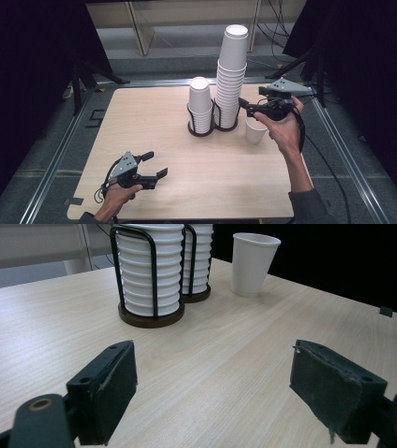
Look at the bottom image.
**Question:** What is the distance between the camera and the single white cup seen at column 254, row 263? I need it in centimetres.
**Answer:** ~37.2 cm

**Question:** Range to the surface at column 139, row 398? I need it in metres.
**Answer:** ~0.200 m

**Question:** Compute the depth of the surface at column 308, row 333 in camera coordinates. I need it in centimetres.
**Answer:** ~32.4 cm

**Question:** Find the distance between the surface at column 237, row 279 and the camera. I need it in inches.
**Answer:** ~15.9 in

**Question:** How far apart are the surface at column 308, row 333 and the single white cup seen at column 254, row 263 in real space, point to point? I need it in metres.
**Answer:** ~0.156 m

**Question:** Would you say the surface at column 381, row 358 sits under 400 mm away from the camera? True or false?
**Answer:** True

